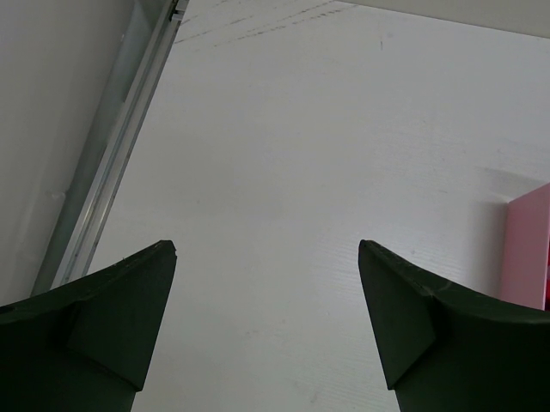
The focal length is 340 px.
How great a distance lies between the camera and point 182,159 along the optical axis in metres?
0.430

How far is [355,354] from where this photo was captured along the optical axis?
1.197ft

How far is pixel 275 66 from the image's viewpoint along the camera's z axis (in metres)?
0.470

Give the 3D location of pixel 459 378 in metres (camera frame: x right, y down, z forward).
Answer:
(0.037, 0.035, 0.068)

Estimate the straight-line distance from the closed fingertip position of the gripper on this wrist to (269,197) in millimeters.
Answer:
268

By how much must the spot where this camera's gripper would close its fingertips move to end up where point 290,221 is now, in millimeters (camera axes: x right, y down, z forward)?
(22, -4, 257)

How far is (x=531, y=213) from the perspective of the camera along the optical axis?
365mm

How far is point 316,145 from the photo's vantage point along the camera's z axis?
1.429 ft

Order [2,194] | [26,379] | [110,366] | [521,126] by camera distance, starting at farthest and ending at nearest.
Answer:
[521,126], [2,194], [110,366], [26,379]

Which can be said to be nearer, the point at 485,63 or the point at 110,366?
the point at 110,366

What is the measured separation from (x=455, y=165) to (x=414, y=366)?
15.85 inches

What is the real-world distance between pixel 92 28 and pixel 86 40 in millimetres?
21

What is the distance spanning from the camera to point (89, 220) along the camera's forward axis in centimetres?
43.9

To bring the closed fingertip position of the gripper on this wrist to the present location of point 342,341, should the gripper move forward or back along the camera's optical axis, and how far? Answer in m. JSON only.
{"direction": "forward", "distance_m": 0.219}

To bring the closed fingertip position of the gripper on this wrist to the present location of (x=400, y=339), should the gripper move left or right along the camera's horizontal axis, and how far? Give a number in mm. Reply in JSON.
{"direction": "right", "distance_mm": 42}

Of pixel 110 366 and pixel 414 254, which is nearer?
pixel 110 366

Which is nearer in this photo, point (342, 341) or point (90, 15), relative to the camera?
point (342, 341)

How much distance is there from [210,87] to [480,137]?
14.52 inches

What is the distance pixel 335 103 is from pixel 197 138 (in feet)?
0.626

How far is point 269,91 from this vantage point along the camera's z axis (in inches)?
18.05

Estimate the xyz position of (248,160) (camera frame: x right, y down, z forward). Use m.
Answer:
(-0.037, -0.065, 0.429)

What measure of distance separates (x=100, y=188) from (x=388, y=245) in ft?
1.262

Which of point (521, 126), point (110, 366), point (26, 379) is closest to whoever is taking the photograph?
point (26, 379)

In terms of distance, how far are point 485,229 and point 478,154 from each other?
0.332ft

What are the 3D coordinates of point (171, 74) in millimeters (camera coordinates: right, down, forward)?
(-148, -190, 466)

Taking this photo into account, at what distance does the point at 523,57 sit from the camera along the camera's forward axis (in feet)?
1.566

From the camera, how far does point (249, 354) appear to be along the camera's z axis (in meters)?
0.364
